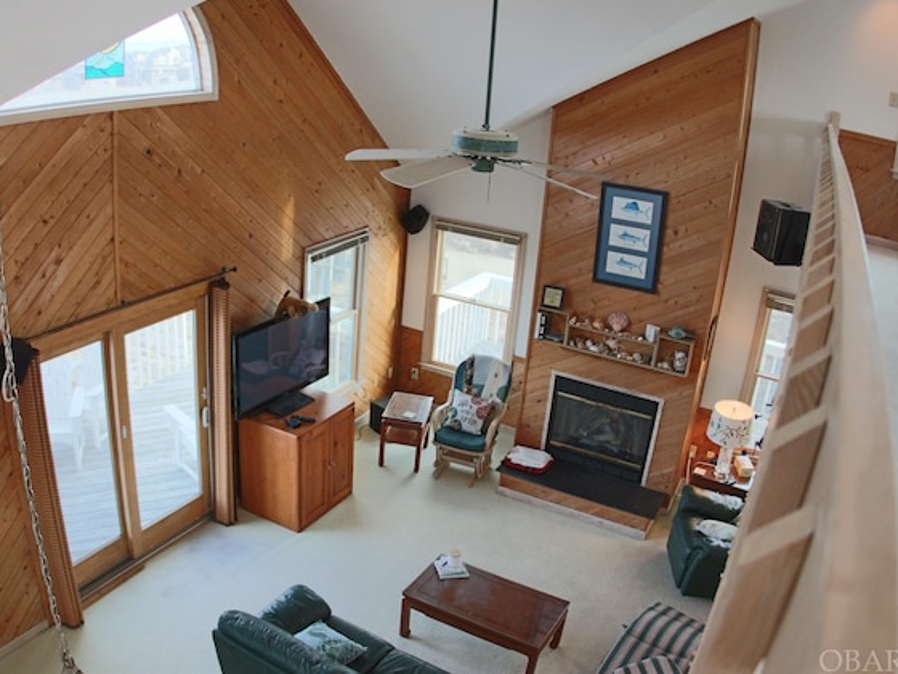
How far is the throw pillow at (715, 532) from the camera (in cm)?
603.9
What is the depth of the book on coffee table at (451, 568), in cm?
560.5
